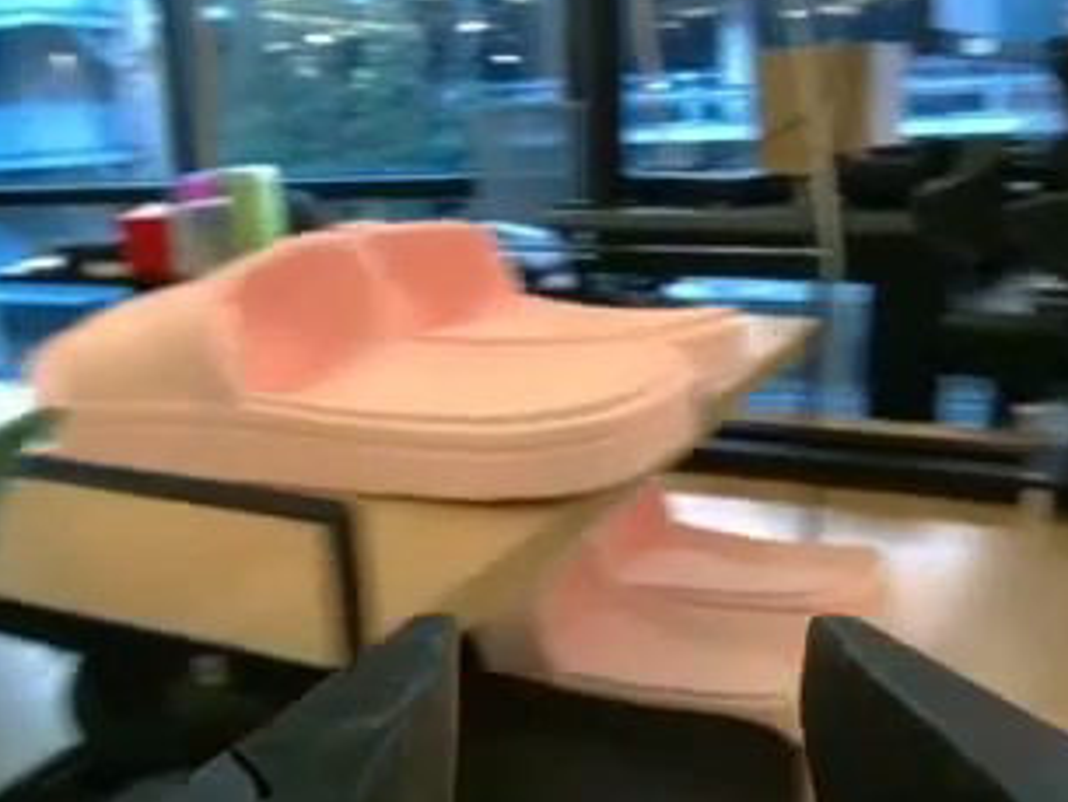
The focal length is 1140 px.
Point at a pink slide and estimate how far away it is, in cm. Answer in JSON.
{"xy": [250, 376], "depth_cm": 34.6}
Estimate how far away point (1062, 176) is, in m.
0.568
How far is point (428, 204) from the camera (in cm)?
372.8
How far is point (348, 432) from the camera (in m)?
0.323
